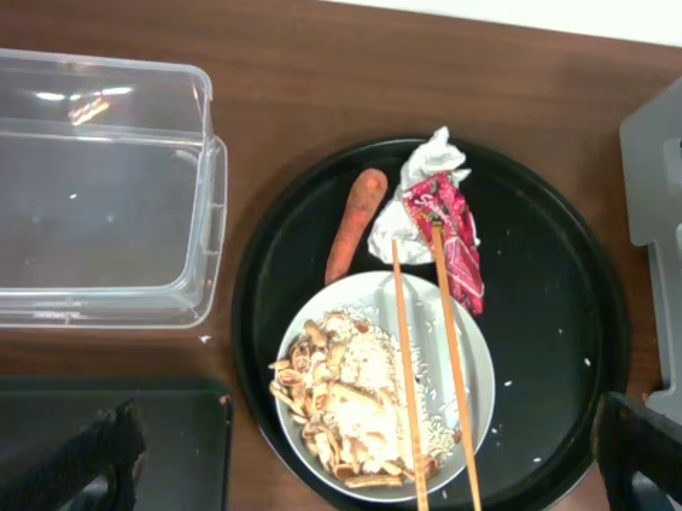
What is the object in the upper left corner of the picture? A clear plastic container
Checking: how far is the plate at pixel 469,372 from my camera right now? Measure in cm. 40 cm
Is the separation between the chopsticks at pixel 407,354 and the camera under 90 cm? yes
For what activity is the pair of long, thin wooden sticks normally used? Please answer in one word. Eating
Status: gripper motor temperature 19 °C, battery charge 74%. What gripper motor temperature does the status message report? The reported gripper motor temperature is 19 °C.
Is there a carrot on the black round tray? Yes, there is.
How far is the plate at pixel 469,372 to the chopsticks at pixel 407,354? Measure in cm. 6 cm
